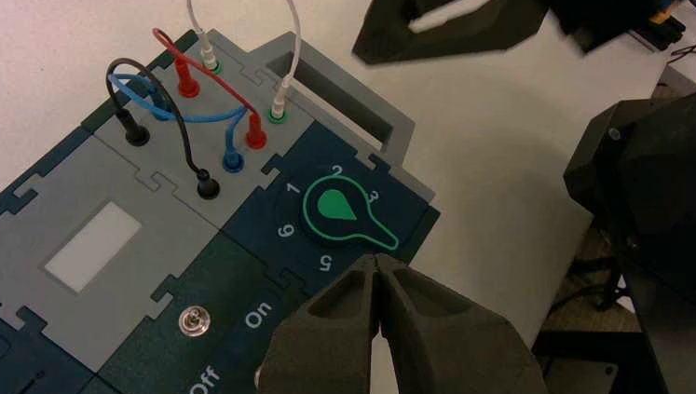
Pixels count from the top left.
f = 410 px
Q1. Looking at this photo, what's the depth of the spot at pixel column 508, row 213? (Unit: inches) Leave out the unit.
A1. 15.5

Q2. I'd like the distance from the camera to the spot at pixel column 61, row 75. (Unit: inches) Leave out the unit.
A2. 13.5

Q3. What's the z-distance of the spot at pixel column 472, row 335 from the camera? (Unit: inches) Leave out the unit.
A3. 3.2

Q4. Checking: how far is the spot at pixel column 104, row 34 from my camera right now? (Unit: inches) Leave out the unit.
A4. 14.3

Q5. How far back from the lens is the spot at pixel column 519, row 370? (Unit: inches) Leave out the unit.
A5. 2.8

